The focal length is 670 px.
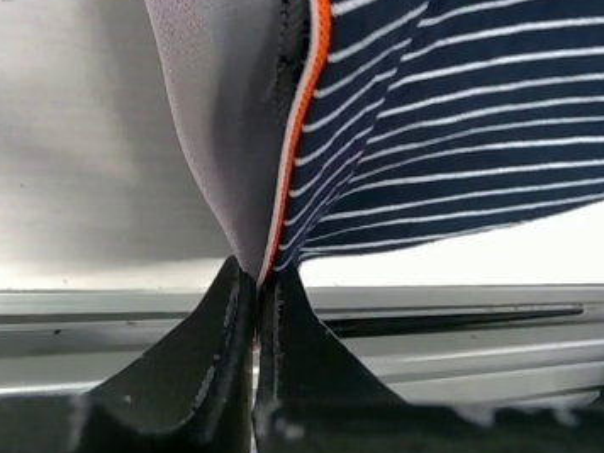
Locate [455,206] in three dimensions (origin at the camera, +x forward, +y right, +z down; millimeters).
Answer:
(161, 37, -5)

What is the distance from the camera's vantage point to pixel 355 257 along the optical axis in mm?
172

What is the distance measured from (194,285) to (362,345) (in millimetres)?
82

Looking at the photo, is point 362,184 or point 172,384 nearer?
point 172,384

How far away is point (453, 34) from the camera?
12.2cm

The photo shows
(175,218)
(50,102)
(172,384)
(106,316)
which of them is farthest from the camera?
(106,316)

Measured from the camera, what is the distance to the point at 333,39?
102 mm

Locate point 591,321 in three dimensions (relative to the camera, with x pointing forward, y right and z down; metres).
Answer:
(0.282, 0.121, 0.039)

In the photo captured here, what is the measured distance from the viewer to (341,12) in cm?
10.0

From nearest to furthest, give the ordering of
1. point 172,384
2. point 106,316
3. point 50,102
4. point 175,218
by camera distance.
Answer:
point 172,384
point 50,102
point 175,218
point 106,316

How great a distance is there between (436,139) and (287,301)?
0.053 m

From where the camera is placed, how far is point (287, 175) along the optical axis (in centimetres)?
11.8

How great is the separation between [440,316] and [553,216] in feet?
0.183

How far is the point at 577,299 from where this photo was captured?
252mm

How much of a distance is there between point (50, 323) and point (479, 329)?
15.9 cm

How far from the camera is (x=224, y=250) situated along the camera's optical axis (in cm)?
15.5

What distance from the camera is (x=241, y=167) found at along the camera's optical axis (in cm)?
12.8

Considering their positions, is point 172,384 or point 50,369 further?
point 50,369

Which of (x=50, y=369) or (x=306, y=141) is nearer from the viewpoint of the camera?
(x=306, y=141)

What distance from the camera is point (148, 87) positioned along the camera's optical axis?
114 millimetres

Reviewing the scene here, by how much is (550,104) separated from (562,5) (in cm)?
2.4

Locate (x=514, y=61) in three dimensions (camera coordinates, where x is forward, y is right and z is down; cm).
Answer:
(13.1, 4.2, -3.3)

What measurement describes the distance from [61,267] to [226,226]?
0.037 metres
